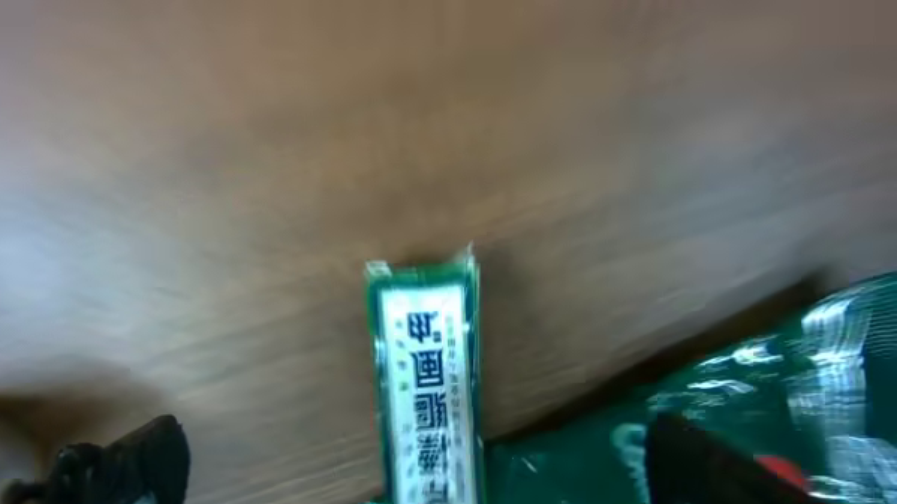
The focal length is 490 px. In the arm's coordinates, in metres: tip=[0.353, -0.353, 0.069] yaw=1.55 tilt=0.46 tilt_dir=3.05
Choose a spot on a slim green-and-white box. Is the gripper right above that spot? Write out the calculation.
Slim green-and-white box: at (421, 373)
Going straight down, the gripper lands at: (410, 392)
Gap right in the image ≈ 0.003 m
Gap up in the image ≈ 0.005 m
Image right, in the arm's axes = (cos(yaw), sin(yaw)) = (cos(1.55), sin(1.55)) = (0.021, 1.000)
Image up, in the arm's axes = (-sin(yaw), cos(yaw)) = (-1.000, 0.021)
Move = gap right · image right + gap up · image up = 0.003 · (0.021, 1.000) + 0.005 · (-1.000, 0.021) = (-0.005, 0.003) m
Goal = tip + move = (0.353, -0.353) + (-0.005, 0.003) = (0.348, -0.350) m
Length of the move = √((-0.005)² + 0.003²) = 0.006 m
Lined up (within 0.02 m)? 0.006 < 0.02, so yes
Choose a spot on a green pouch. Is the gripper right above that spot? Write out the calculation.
Green pouch: at (777, 404)
Going straight down, the gripper lands at: (410, 392)
Gap right in the image ≈ 0.129 m
Gap up in the image ≈ -0.012 m
Image right, in the arm's axes = (cos(yaw), sin(yaw)) = (cos(1.55), sin(1.55)) = (0.021, 1.000)
Image up, in the arm's axes = (-sin(yaw), cos(yaw)) = (-1.000, 0.021)
Move = gap right · image right + gap up · image up = 0.129 · (0.021, 1.000) + (-0.012) · (-1.000, 0.021) = (0.015, 0.129) m
Goal = tip + move = (0.353, -0.353) + (0.015, 0.129) = (0.368, -0.224) m
Length of the move = √(0.015² + 0.129²) = 0.130 m
Lined up (within 0.02 m)? 0.130 ≥ 0.02, so no
